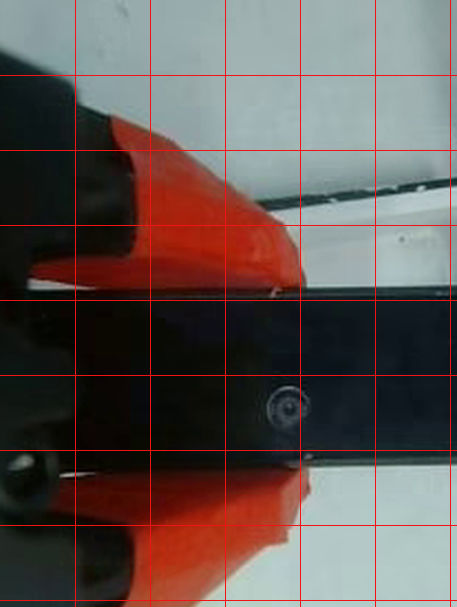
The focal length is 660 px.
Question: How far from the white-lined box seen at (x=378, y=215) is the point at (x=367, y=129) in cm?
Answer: Approximately 4.3cm

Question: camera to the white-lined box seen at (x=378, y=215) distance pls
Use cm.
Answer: Approximately 18.4cm

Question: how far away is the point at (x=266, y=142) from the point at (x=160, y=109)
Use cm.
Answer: Approximately 3.2cm

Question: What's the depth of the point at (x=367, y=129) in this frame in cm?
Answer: Approximately 21.3cm

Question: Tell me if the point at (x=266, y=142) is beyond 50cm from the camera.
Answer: No

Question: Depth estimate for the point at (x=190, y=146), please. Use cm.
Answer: Approximately 18.5cm

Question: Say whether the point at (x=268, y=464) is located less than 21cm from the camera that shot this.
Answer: Yes

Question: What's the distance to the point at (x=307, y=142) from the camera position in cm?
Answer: Approximately 20.3cm

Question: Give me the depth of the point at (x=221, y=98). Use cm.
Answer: Approximately 19.3cm

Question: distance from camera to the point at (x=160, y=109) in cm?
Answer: Approximately 18.3cm

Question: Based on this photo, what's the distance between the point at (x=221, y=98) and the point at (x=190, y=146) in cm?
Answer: Approximately 1.9cm

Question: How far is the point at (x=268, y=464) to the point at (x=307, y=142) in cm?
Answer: Approximately 12.4cm

